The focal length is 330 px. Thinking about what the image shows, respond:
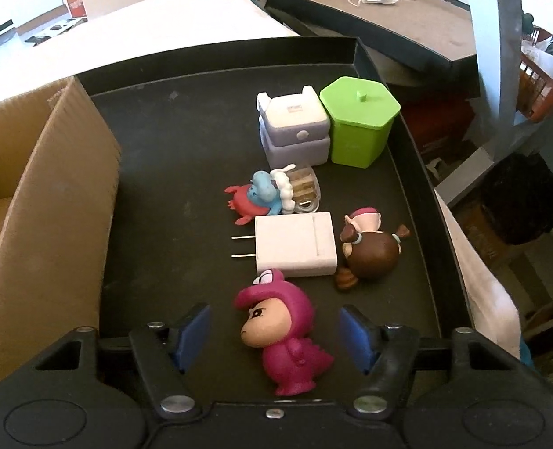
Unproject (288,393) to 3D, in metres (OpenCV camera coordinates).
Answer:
(0.006, 0.081, 0.143)

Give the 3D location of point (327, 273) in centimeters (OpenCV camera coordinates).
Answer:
(3.0, 2.9, 18.9)

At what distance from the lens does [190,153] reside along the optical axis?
252 mm

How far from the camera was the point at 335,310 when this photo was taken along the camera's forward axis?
0.184 metres

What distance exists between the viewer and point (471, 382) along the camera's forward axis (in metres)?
0.055

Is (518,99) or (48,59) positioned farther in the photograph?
(48,59)

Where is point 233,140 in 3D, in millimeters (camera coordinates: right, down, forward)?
(-34, -68, 257)

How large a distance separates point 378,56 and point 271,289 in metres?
0.346

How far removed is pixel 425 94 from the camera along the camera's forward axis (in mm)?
357

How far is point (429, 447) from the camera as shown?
0.133ft

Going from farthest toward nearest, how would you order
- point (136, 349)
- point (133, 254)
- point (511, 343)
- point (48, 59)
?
1. point (48, 59)
2. point (133, 254)
3. point (511, 343)
4. point (136, 349)

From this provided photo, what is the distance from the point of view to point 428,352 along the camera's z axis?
8.1 centimetres

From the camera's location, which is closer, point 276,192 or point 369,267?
point 369,267

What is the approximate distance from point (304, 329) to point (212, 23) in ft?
1.337

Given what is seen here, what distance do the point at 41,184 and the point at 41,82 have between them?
0.381m

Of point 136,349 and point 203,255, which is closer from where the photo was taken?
point 136,349

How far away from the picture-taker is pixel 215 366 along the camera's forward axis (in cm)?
16.8

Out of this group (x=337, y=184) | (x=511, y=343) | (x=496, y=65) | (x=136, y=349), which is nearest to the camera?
(x=136, y=349)

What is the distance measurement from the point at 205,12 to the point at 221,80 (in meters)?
0.205

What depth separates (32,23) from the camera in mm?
1652

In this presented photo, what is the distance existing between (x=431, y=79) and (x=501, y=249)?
0.360m

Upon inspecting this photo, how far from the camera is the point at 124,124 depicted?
276 millimetres

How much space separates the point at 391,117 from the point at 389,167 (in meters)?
0.048
